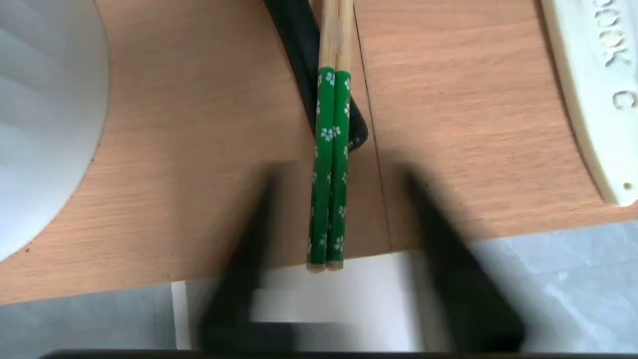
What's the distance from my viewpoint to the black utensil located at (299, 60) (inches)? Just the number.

5

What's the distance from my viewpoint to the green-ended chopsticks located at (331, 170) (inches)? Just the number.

4

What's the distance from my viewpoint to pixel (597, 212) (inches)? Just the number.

6

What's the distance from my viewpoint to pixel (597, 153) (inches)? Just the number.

6

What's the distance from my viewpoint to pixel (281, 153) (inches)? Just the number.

6

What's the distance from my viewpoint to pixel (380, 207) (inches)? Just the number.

6

